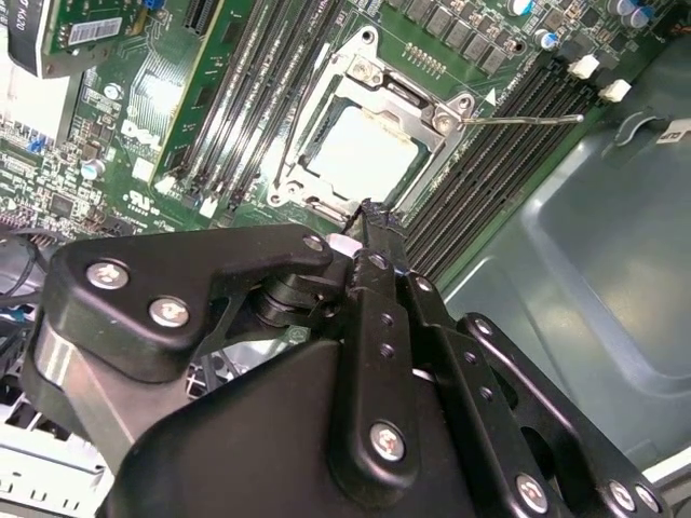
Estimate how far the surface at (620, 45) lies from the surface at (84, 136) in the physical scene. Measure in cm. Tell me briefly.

Roughly 26.2 cm in a straight line.

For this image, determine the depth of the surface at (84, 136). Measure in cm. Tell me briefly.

It's about 21.7 cm away.

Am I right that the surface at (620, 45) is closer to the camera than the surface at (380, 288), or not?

No

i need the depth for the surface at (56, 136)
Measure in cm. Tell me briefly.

The surface at (56, 136) sits about 21.2 cm away.

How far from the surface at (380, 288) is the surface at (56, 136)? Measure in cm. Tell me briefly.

Best guess: 19.6 cm.

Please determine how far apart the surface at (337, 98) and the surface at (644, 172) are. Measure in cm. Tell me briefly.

My estimate is 13.8 cm.

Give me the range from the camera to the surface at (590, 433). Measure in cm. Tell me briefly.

Around 9.4 cm.

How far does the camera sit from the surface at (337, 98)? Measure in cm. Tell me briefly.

The camera is 20.3 cm from the surface at (337, 98).

